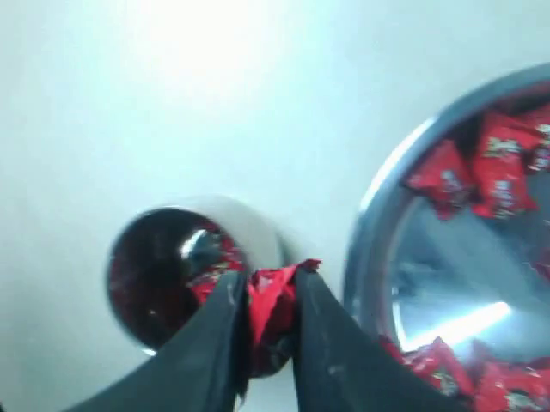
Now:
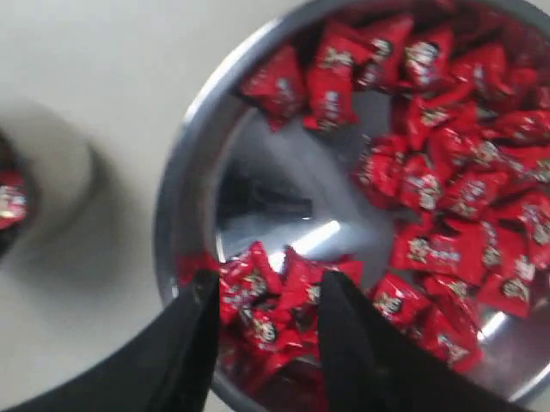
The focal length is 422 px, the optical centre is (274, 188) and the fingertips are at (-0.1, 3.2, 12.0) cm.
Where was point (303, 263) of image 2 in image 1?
[498, 366]
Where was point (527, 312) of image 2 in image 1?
out of view
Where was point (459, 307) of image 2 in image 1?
out of view
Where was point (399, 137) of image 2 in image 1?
out of view
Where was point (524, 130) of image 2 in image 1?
out of view
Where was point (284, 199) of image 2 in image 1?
[460, 288]
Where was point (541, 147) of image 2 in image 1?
out of view
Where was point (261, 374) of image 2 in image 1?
out of view
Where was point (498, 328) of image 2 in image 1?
out of view
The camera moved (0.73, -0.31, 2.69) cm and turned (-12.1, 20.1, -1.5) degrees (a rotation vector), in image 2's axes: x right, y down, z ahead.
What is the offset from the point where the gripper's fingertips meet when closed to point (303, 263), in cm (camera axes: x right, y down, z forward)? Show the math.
Same point in image 1: (498, 366)
Lens distortion: too large to triangulate
Estimated depth ≈ 22.0 cm
Right of the camera = (x - centre x) * depth / focal length = (303 - 274) * 22.0 / 422 = 1.5 cm
Down from the camera = (y - centre y) * depth / focal length = (263 - 188) * 22.0 / 422 = 3.9 cm
Offset = (right, down, depth) - fingertips = (1.5, 3.9, 22.0) - (-0.1, 3.2, 12.0) = (1.6, 0.7, 10.0) cm
If I closed now, would that point be between the fingertips? no
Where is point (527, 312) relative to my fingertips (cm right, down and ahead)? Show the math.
Same point in image 1: out of view, so can't triangulate
Estimated depth ≈ 23.5 cm
Right of the camera ≈ 13.9 cm
Down from the camera ≈ 6.8 cm
Offset = (right, down, depth) - fingertips = (13.9, 6.8, 23.5) - (-0.1, 3.2, 12.0) = (14.0, 3.6, 11.5) cm
If I closed now, would that point be between the fingertips? no
